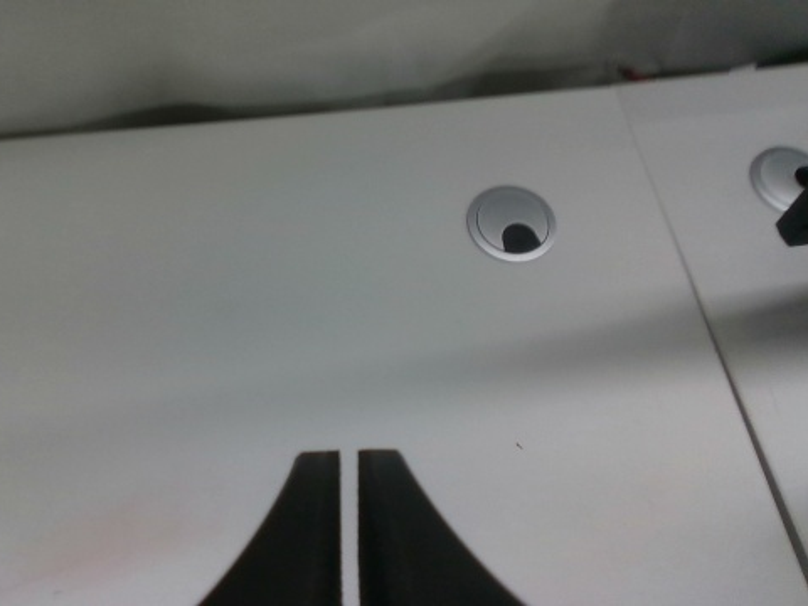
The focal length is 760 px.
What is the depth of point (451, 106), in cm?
53.0
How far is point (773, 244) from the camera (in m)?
0.500
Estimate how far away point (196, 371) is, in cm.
43.6
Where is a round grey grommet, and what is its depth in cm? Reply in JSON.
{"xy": [510, 216], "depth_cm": 49.3}
